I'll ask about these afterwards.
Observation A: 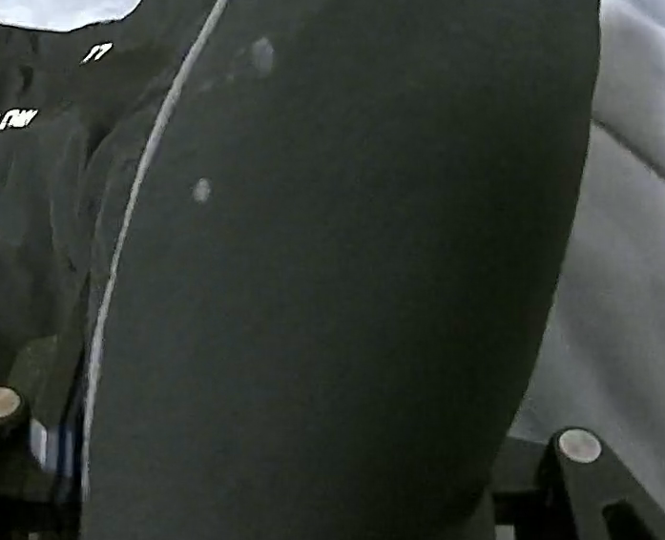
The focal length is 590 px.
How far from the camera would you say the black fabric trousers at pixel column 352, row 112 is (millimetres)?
In this image, the depth of the black fabric trousers at pixel column 352, row 112 is roughly 72 mm.
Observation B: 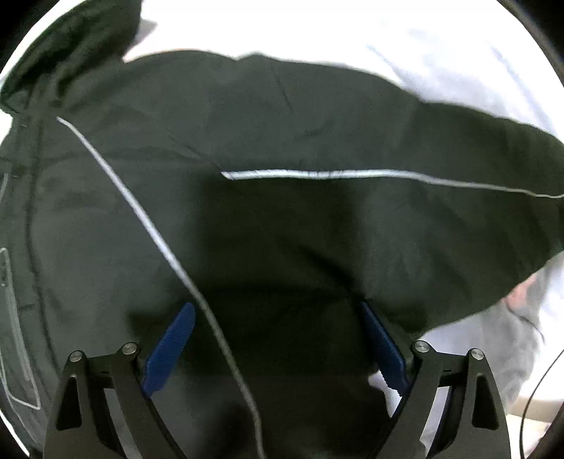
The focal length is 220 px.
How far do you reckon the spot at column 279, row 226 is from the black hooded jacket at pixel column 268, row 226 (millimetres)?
The straight-line distance between the spot at column 279, row 226 and the black hooded jacket at pixel column 268, row 226 is 6 mm.
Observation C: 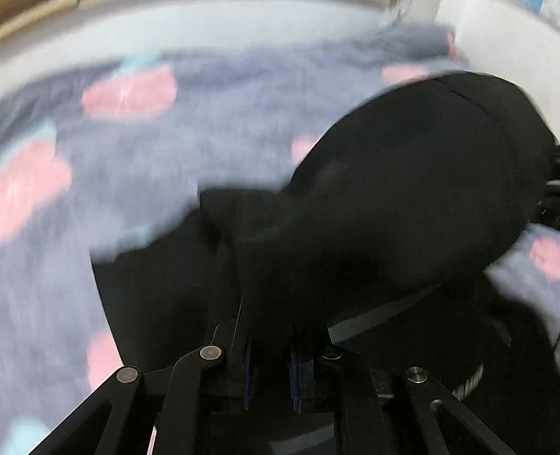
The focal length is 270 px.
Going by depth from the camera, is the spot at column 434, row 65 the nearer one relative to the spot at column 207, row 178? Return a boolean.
False
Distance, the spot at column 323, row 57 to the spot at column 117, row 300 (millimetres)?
The distance of the spot at column 323, row 57 from the spot at column 117, row 300 is about 664 mm.
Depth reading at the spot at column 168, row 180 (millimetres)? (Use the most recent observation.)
The spot at column 168, row 180 appears at a camera distance of 334 mm.
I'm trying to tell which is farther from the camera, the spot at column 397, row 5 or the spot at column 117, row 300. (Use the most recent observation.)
Between the spot at column 397, row 5 and the spot at column 117, row 300, the more distant from the lens is the spot at column 397, row 5.
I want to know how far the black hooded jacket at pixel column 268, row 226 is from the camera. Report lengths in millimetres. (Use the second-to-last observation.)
The black hooded jacket at pixel column 268, row 226 is at a depth of 116 mm.
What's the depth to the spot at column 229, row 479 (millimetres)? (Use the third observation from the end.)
Judging by eye, the spot at column 229, row 479 is 68 mm from the camera.
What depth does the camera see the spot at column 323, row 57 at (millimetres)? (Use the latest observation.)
The z-distance from the camera to the spot at column 323, row 57 is 582 mm.
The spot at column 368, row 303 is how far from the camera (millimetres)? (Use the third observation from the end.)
The camera sees the spot at column 368, row 303 at a depth of 71 mm.
